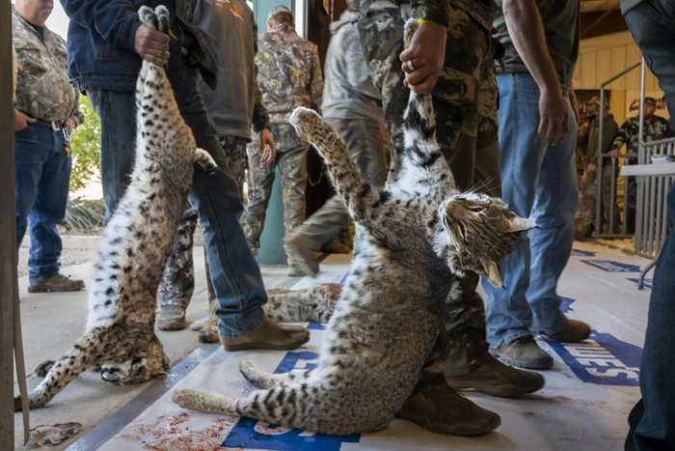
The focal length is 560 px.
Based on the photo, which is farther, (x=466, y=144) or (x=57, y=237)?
(x=57, y=237)

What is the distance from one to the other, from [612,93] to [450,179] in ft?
44.0

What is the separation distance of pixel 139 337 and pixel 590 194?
886 cm

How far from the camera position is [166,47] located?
244cm

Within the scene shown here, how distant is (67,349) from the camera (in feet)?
9.87

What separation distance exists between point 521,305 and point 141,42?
7.24ft

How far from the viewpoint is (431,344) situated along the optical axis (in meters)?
2.06

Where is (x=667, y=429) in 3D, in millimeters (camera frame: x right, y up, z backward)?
(821, -506, -1386)

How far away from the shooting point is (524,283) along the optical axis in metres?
2.88

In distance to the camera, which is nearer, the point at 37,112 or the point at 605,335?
the point at 605,335

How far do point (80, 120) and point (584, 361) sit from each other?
4.19 m

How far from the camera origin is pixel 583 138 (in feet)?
35.3

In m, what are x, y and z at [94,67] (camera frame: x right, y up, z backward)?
(-1.06, 0.69, -2.43)

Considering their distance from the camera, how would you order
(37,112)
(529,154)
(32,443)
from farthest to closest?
(37,112) > (529,154) > (32,443)

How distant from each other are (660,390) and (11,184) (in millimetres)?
1787

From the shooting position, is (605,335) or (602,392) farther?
(605,335)

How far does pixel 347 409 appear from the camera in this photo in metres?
1.95

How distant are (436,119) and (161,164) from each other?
1.31 m

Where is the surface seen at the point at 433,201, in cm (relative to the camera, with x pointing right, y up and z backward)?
(35, 9, -202)

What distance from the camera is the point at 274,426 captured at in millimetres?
2033

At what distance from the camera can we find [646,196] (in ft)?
23.5

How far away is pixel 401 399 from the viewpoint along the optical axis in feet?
6.67

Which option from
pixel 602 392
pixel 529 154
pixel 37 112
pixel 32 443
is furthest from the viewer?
pixel 37 112
